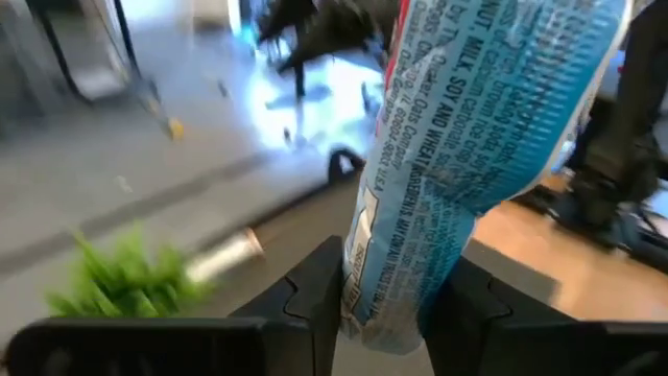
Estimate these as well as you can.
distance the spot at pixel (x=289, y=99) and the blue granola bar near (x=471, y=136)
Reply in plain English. Close to 3.01 m.
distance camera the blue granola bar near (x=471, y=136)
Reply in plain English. Approximately 0.06 m.
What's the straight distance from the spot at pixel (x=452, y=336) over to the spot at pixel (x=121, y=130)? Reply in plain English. Around 2.71 m, point to point.
